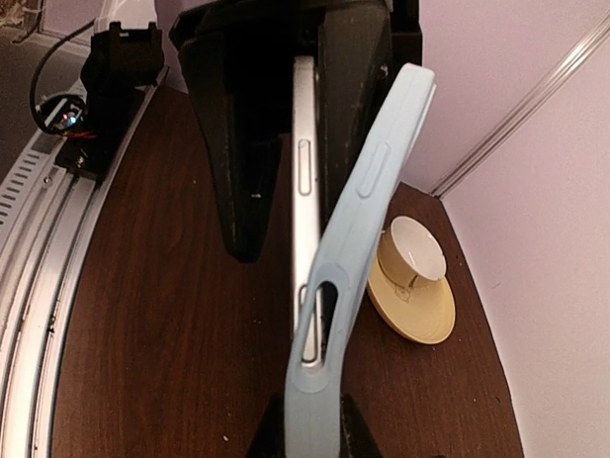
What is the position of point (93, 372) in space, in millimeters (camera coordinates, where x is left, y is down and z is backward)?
(184, 123, -233)

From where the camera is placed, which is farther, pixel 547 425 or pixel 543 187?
pixel 543 187

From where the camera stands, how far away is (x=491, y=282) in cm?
65.4

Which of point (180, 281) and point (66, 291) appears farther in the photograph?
point (180, 281)

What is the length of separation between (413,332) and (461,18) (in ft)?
1.85

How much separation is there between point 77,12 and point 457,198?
93.5cm

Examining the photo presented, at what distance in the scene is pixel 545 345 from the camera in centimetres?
50.3

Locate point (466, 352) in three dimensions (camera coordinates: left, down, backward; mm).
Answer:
(-280, 215, -511)

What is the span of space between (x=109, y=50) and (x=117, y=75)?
2.9 centimetres

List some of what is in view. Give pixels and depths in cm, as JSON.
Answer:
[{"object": "phone case", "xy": [359, 243], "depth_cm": 7.1}]

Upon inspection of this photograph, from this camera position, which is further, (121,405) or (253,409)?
(253,409)

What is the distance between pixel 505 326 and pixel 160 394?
64.5 centimetres

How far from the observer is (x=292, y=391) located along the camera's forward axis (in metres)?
0.06

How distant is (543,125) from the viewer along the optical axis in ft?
2.01

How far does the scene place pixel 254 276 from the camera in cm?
38.9

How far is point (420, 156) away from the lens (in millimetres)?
770

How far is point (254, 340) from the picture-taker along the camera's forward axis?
0.34 meters

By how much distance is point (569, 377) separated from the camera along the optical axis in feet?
1.43
